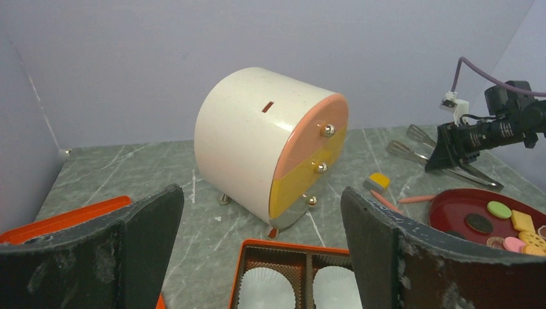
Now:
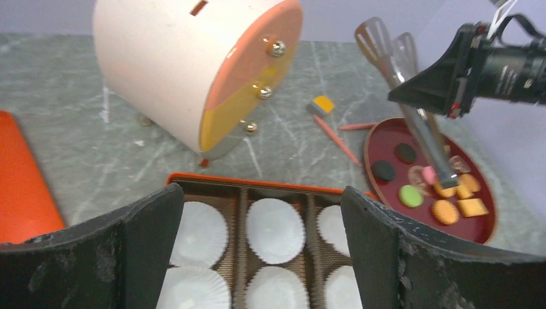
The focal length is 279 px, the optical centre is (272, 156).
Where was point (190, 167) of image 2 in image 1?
[259, 238]
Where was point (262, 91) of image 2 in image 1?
[319, 167]
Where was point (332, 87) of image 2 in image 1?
[387, 165]
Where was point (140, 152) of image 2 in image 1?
[218, 226]
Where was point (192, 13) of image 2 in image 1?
[263, 111]
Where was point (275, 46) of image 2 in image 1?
[326, 128]
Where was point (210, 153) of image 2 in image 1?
[278, 221]
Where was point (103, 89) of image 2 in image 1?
[193, 178]
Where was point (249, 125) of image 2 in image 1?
[310, 199]
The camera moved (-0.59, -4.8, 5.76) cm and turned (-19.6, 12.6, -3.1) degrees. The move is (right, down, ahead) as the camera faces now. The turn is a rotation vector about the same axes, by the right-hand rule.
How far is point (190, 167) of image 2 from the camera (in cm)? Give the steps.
Match in image 1: (259, 238)
Lens distortion: small
Corrected for the turn = (259, 238) rotated by (19.6, -12.6, 3.1) degrees = (195, 139)
Parallax in y = 139 − 167 = -28 px
Pixels from centre = 139 − 156 = -17 px
Depth = (focal length × move down − pixels from centre × move ahead) ÷ parallax = (279 × (-4.8) − (-17) × 5.76) ÷ (-28) = (-1339.2 − (-97.92)) ÷ (-28) = -1241.28 ÷ (-28) = 44.3 cm
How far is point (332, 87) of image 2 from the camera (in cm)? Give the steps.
Match in image 1: (387, 165)
Lens distortion: small
Corrected for the turn = (387, 165) rotated by (19.6, -12.6, 3.1) degrees = (325, 74)
Parallax in y = 74 − 87 = -13 px
Pixels from centre = 74 − 156 = -82 px
Depth = (focal length × move down − pixels from centre × move ahead) ÷ parallax = (279 × (-4.8) − (-82) × 5.76) ÷ (-13) = (-1339.2 − (-472.32)) ÷ (-13) = -866.88 ÷ (-13) = 66.7 cm
